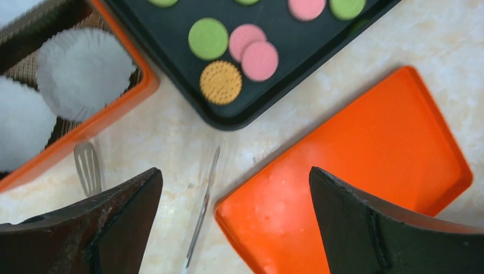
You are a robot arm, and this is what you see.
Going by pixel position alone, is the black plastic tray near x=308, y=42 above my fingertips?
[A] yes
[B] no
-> A
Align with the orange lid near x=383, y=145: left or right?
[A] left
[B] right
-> B
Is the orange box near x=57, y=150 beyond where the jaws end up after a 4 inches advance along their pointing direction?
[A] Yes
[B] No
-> B
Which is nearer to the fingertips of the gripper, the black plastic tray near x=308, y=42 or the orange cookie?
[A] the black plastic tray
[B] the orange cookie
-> B
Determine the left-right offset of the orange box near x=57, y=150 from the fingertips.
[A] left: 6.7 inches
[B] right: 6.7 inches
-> A
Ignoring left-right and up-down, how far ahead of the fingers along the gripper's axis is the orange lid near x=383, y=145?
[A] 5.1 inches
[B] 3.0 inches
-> A
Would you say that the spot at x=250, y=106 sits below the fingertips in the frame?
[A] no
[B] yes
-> A
